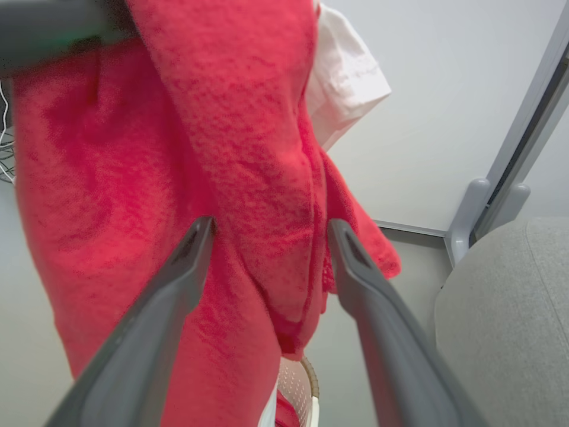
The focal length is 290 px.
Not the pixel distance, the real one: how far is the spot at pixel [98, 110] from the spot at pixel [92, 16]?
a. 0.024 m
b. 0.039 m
a. 0.024 m

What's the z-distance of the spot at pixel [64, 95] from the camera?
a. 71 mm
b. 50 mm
a. 71 mm

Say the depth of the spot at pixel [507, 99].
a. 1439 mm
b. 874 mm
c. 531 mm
c. 531 mm

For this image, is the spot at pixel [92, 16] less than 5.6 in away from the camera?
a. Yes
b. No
a. Yes

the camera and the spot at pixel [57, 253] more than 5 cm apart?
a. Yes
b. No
a. Yes

